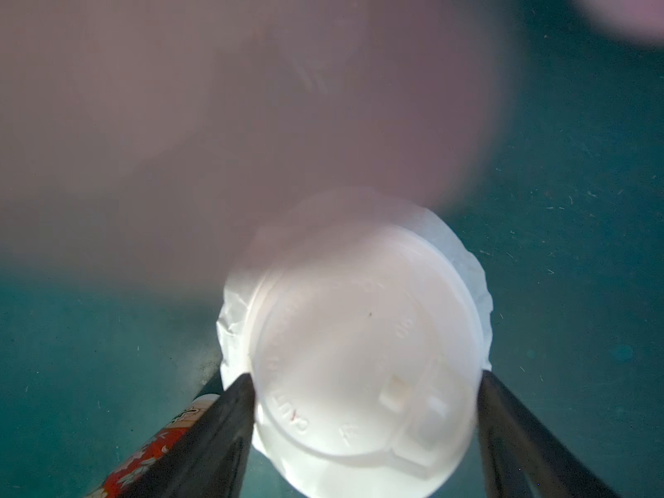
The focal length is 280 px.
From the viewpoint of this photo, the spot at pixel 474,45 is 255 mm away.
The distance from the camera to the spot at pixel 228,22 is 286 mm.
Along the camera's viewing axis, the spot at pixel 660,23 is 229 mm out.
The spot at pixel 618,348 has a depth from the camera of 254 mm.
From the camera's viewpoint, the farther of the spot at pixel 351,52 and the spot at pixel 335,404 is the spot at pixel 351,52.
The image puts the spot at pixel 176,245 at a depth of 310 mm.
